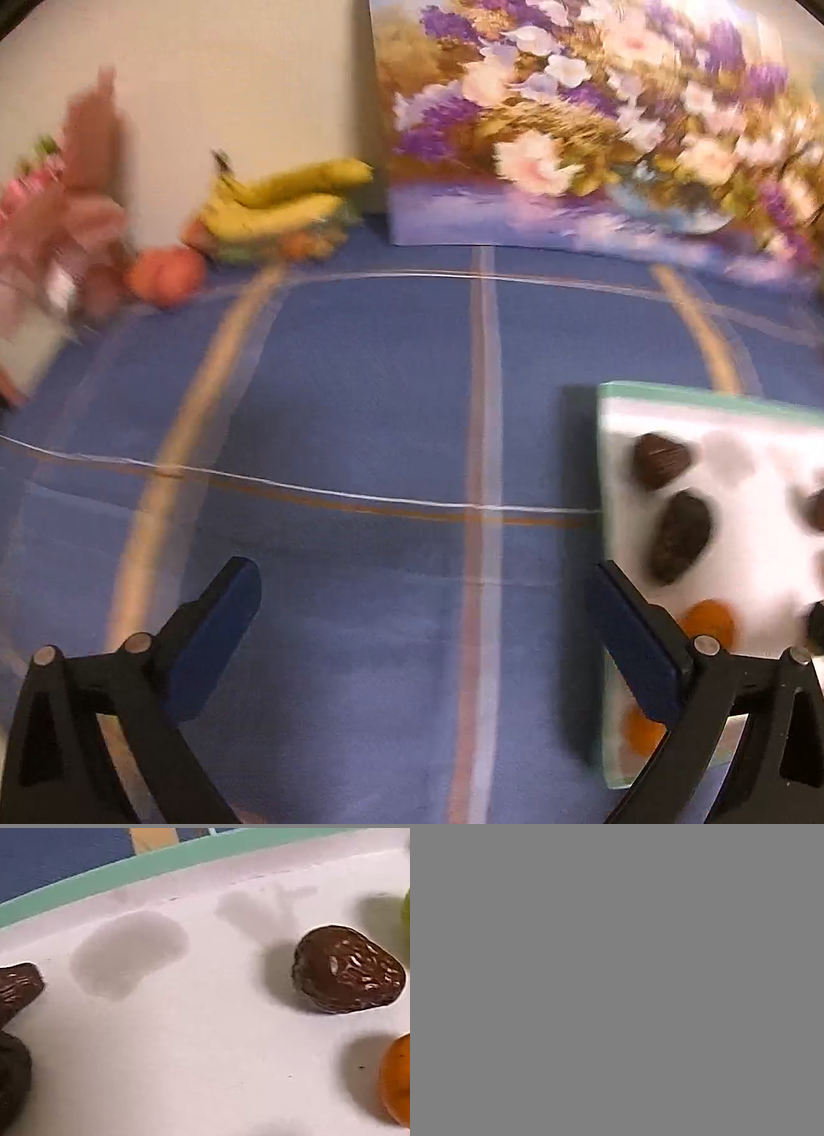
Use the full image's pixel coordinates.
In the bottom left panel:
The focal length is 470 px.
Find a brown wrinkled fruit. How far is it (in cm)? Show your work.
Location: (346, 969)
Edges: (317, 1010), (371, 940)
Size in the image = sqrt((371 - 317)**2 + (1010 - 940)**2) = 88 px
Physical size ~ 3.4 cm
Distance from the camera = focal length * physical size / size in the image = 470 * 3.4 / 88 = 18.2 cm
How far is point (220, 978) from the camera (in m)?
0.209
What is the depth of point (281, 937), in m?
0.212
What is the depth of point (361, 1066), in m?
0.178
